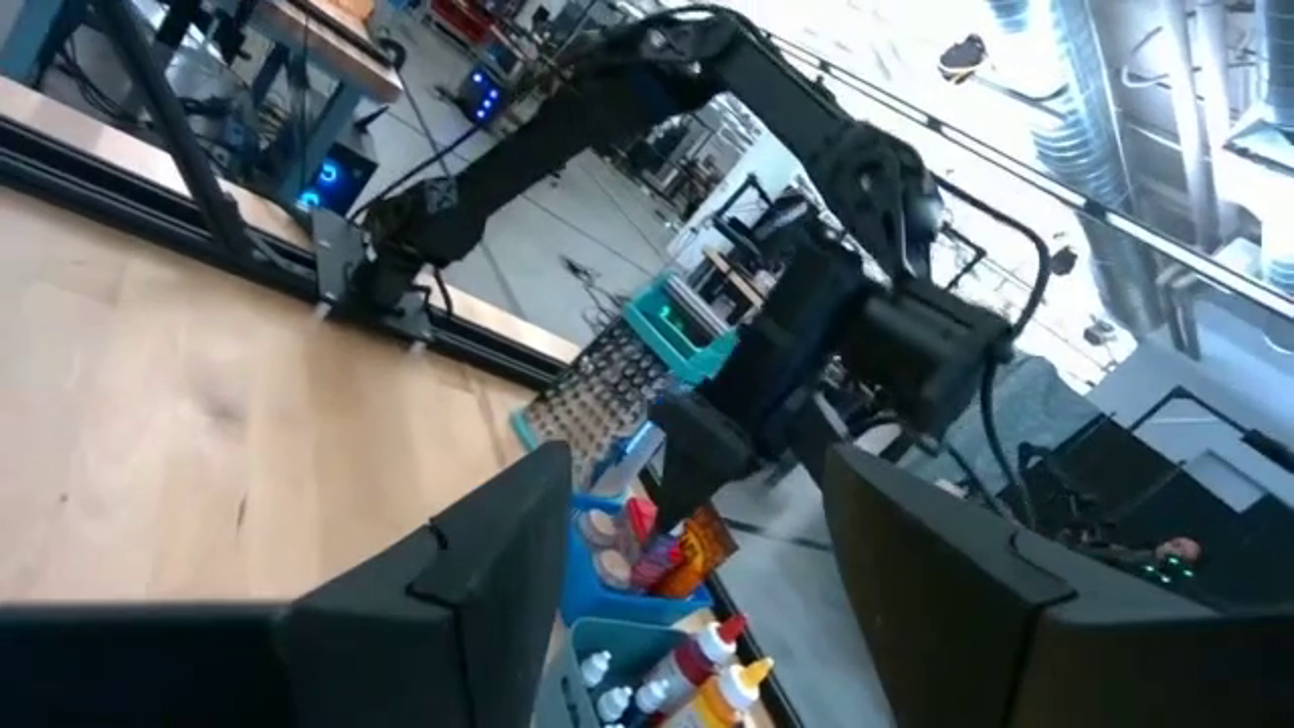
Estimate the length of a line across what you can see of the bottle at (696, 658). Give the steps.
True size ≈ 7.9 cm
Edge pixels: (665, 687), (743, 617)
Apparent size = sqrt((743 - 665)^2 + (687 - 617)^2) = 105 px
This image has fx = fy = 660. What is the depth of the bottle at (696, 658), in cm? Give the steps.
Distance = focal length * true size / apparent size = 660 * 7.9 / 105 = 49.7 cm
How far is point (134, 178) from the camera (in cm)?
57.8
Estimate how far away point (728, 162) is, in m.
5.131
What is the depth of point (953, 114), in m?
4.330
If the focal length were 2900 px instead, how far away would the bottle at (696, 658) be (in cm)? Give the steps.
Distance = focal length * true size / apparent size = 2900 * 7.9 / 105 = 218.2 cm
